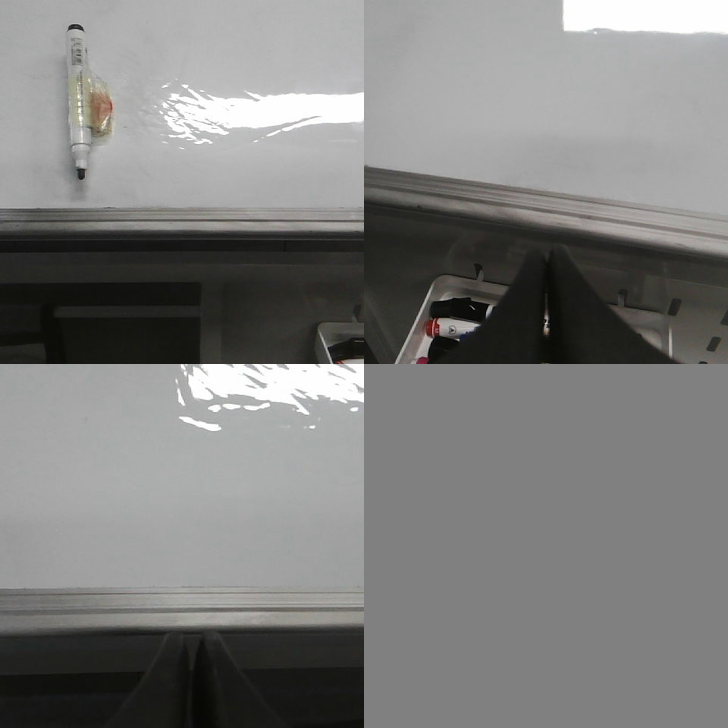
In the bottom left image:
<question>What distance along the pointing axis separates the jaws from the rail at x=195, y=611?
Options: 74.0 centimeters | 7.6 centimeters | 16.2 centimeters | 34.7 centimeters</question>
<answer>7.6 centimeters</answer>
